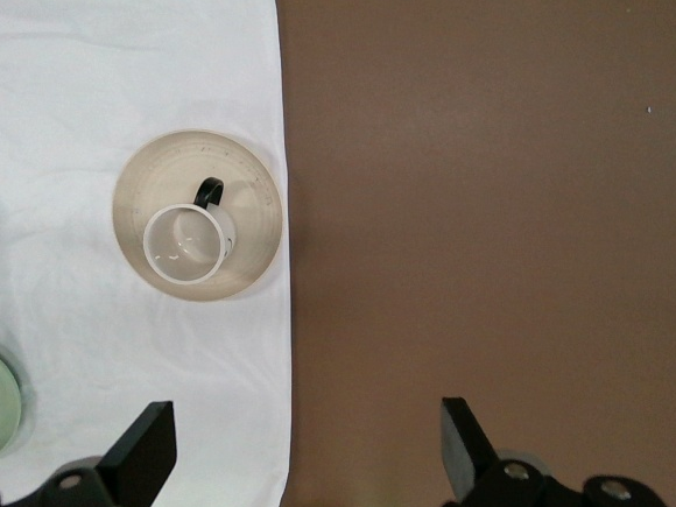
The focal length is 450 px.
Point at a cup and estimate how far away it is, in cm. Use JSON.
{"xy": [189, 238], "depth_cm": 60.8}
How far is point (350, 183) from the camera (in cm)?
60.5
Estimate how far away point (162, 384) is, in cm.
64.6
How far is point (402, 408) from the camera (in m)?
0.653
